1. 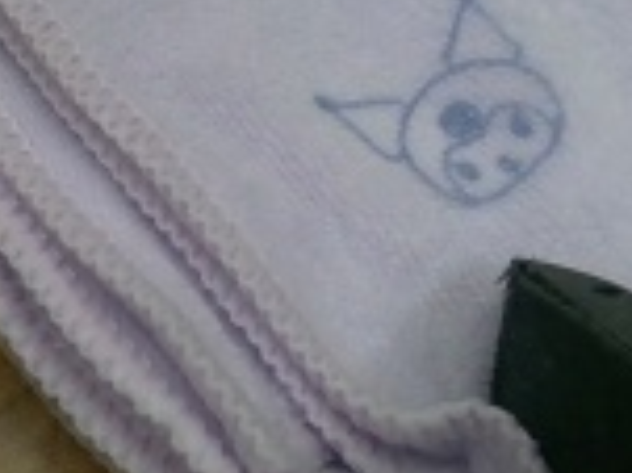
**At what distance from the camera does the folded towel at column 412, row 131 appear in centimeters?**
10.2 centimeters

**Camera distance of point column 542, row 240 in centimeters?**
10.1 centimeters

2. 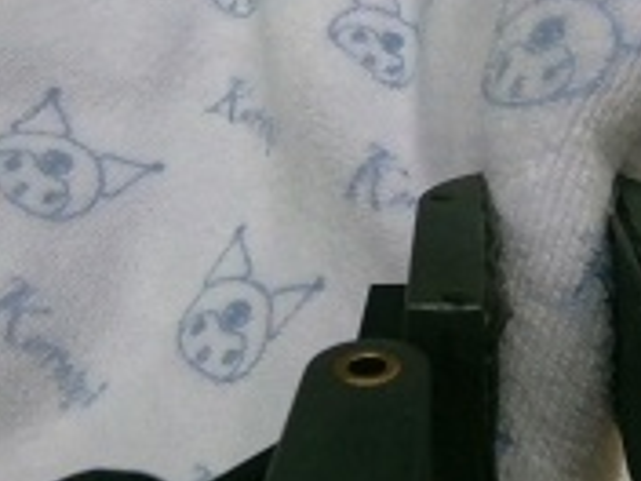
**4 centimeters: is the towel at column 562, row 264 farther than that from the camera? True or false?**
true

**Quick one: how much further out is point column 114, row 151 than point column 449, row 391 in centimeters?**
8.6 centimeters

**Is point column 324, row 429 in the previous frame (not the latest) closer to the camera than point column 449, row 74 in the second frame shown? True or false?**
true

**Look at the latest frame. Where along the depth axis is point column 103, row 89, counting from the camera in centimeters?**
17.1 centimeters

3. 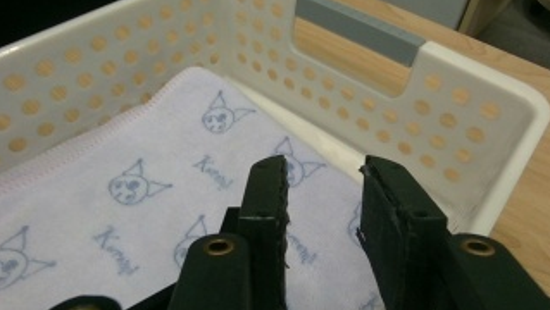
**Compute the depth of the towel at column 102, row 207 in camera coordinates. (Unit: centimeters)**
18.2 centimeters

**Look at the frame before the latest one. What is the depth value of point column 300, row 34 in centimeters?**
15.4 centimeters

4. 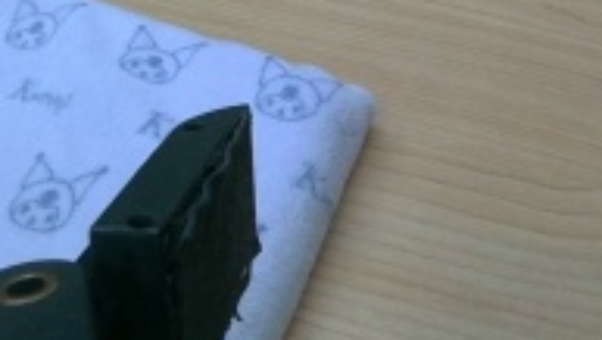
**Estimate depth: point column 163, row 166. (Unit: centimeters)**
8.5 centimeters

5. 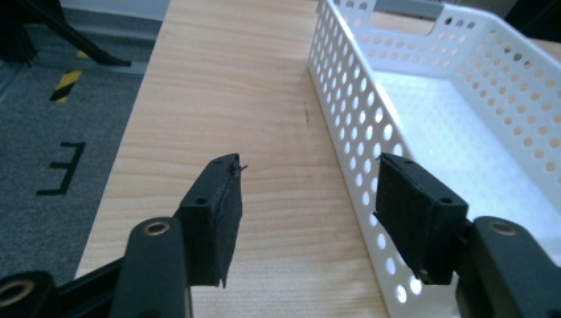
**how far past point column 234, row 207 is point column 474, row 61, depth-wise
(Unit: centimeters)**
24.4 centimeters

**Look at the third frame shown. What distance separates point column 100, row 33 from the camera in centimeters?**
20.6 centimeters

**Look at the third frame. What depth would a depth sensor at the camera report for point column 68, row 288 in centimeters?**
15.7 centimeters

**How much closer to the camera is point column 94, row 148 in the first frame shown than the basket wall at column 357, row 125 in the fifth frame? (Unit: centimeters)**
10.8 centimeters

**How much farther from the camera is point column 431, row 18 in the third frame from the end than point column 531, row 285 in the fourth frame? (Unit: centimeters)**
107.6 centimeters

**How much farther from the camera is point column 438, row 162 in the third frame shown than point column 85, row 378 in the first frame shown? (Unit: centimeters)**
11.5 centimeters

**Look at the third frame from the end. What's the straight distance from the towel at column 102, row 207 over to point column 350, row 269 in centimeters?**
11.9 centimeters

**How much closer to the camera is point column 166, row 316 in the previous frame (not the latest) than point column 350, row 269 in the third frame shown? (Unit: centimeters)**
8.3 centimeters

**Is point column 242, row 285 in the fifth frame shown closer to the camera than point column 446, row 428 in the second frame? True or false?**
false

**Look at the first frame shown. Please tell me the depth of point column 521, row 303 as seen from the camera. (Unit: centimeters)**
9.2 centimeters

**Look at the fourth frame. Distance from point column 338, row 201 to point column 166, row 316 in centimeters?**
15.3 centimeters

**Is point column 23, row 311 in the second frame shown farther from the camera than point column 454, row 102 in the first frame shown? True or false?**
true

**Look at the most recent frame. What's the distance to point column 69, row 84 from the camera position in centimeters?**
105.2 centimeters

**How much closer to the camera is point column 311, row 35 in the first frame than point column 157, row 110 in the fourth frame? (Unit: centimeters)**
11.5 centimeters

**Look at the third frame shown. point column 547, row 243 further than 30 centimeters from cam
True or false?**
false

